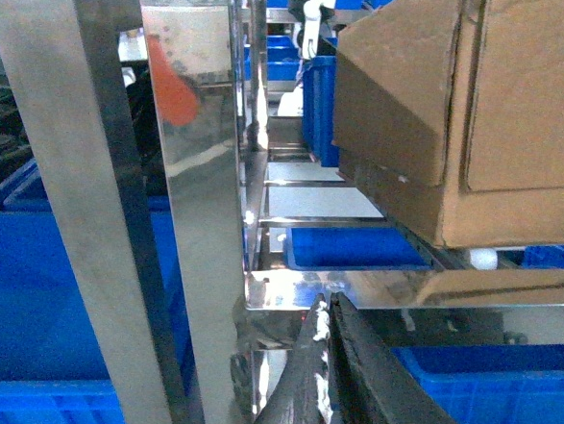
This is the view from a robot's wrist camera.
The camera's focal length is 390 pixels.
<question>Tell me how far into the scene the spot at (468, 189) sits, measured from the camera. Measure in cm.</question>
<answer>26.6 cm</answer>
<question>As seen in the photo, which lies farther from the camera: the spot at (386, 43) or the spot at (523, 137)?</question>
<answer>the spot at (386, 43)</answer>
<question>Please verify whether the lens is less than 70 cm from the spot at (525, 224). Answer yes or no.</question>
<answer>yes</answer>
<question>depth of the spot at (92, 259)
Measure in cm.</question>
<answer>22.6 cm</answer>
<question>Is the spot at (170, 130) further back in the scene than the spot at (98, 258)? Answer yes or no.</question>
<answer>no</answer>
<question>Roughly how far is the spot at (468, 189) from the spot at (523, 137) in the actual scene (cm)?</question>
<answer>4.8 cm</answer>
